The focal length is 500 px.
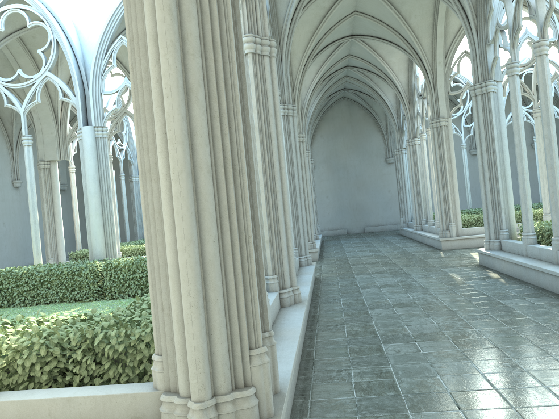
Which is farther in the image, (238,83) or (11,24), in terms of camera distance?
(11,24)

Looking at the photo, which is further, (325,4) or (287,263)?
(325,4)

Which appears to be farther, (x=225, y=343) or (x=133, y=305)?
(x=133, y=305)

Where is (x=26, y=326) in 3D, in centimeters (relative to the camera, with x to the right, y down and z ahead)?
(-217, 101, 434)

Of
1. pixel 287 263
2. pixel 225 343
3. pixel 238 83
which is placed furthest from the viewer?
pixel 287 263

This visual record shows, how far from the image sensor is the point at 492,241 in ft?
36.5

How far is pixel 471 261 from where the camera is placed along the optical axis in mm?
12305

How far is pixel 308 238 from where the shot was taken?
16103 millimetres

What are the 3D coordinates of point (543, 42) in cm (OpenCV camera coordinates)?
(432, -273, 822)

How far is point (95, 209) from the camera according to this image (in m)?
11.8

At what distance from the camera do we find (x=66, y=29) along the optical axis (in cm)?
1221

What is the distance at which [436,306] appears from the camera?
7.60 metres

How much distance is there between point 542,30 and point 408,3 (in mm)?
6983

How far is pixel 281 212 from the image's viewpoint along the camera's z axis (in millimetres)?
6957

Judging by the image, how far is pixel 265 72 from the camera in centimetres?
695

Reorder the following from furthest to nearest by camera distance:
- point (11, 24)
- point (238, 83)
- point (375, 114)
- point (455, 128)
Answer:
point (375, 114)
point (455, 128)
point (11, 24)
point (238, 83)

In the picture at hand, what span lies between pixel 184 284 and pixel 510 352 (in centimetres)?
378

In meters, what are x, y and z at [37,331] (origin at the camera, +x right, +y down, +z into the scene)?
(-1.83, 0.92, 3.81)

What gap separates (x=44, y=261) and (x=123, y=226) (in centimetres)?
659

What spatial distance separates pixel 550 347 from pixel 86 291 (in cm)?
910

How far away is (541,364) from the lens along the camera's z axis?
4.72 m

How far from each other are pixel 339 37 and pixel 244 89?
50.1ft

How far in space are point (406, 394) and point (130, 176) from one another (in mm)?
22332
